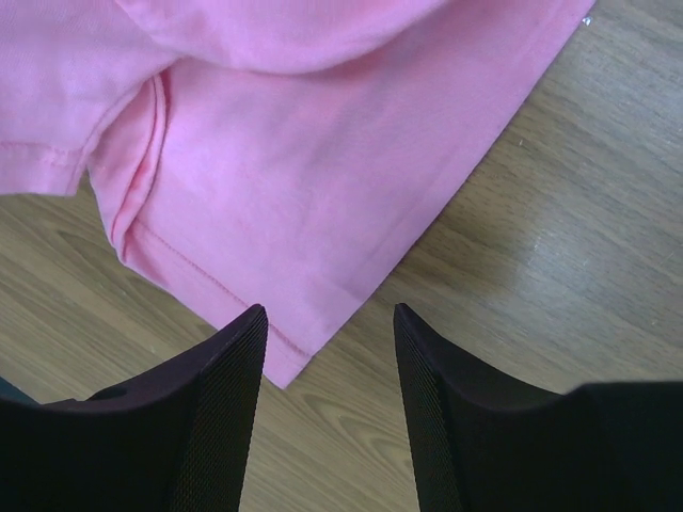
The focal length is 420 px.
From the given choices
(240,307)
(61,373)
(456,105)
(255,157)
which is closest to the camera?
(456,105)

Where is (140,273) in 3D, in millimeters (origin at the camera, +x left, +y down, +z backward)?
(96, 7, -199)

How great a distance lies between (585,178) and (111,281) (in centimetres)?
22.0

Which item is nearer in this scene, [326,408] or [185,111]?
[185,111]

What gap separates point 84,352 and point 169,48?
0.685 feet

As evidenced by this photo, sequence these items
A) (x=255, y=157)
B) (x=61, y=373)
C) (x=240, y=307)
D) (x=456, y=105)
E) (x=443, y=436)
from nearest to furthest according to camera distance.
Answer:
(x=443, y=436) → (x=456, y=105) → (x=255, y=157) → (x=240, y=307) → (x=61, y=373)

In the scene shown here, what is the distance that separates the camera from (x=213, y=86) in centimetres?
15.0

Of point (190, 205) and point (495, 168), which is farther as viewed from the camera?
point (190, 205)

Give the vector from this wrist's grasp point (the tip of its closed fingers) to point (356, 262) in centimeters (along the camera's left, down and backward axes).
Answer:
(-1.0, -1.8, -1.6)

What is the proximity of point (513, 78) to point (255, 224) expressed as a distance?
10.6cm

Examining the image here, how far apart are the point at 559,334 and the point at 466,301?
0.035m

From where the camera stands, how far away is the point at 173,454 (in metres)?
0.072

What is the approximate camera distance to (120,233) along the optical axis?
186 millimetres

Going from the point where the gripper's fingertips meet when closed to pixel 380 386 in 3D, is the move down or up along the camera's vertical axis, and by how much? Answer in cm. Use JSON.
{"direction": "down", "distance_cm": 3.9}

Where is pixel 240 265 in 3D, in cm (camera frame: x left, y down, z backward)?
(4.5, 0.3, -18.4)

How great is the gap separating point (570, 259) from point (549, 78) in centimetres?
5.8

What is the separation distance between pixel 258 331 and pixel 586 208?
0.110 meters

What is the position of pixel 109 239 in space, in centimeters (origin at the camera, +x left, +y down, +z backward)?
(10.5, -0.9, -18.8)

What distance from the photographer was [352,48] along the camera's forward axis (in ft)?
0.406

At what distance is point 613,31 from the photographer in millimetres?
108

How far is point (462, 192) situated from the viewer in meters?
0.140

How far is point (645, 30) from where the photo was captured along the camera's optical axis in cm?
10.6

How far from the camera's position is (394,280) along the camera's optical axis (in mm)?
164

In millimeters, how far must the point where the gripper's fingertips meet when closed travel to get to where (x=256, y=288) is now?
51

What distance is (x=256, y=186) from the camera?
0.163m

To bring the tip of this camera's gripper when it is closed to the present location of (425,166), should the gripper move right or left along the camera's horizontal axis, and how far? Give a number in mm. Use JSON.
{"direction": "right", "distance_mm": 32}
